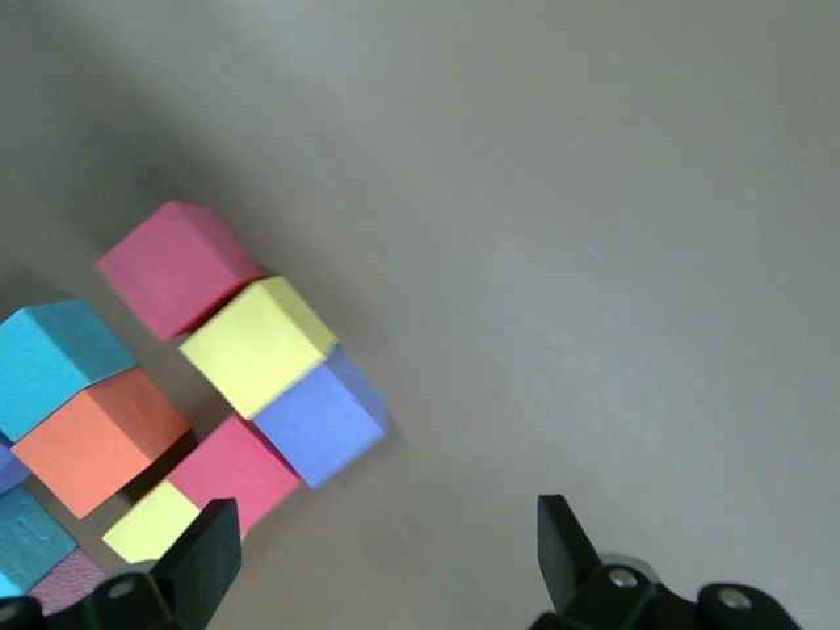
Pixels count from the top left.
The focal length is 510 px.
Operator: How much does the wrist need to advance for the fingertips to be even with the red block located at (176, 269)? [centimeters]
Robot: about 14.0 centimeters
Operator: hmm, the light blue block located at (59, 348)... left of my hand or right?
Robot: left
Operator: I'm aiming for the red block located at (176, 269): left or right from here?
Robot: left
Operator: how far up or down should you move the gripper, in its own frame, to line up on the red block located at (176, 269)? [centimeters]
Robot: 7.2 centimeters up
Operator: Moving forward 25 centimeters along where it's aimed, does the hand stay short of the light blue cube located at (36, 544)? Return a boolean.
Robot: false
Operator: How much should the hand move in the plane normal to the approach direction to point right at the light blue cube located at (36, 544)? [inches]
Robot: 10.0 inches to the left, 4.6 inches down
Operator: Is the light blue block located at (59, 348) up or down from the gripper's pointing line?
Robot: up
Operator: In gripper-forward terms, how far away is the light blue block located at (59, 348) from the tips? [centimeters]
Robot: about 14.0 centimeters
